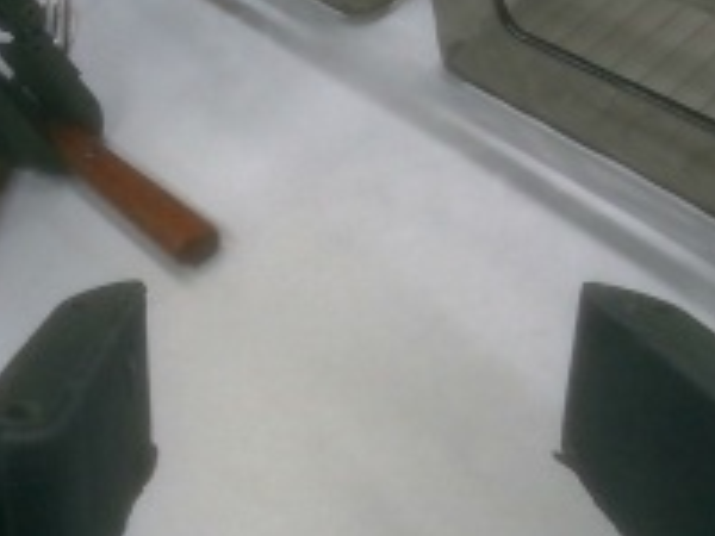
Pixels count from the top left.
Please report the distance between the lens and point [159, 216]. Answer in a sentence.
The depth is 24.1 cm.
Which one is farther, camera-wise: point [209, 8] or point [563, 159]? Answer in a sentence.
Point [209, 8] is further.
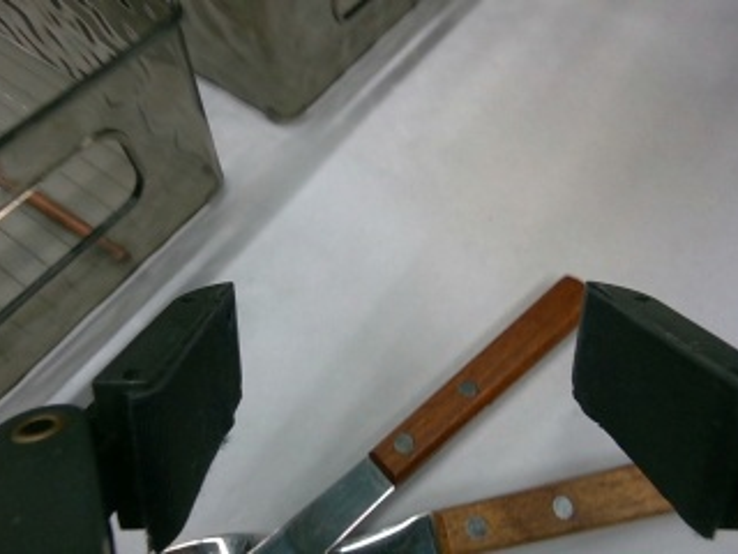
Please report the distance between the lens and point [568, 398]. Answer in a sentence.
The depth is 17.0 cm.
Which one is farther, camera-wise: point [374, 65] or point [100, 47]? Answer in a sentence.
Point [374, 65] is further.
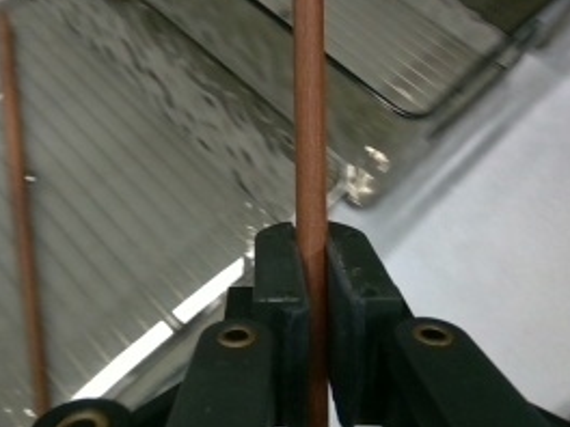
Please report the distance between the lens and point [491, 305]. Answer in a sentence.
The depth is 22.7 cm.
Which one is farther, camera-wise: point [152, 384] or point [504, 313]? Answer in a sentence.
Point [504, 313] is further.
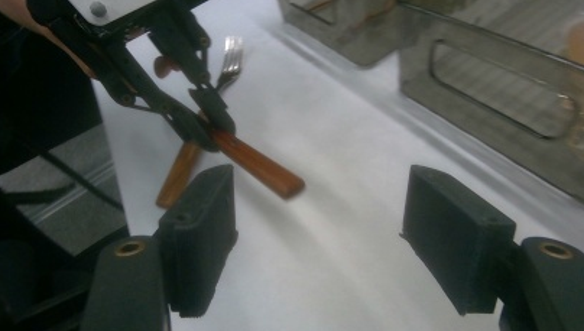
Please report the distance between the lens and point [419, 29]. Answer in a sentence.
The depth is 19.2 cm.
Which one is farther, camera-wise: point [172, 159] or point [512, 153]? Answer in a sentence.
Point [172, 159] is further.
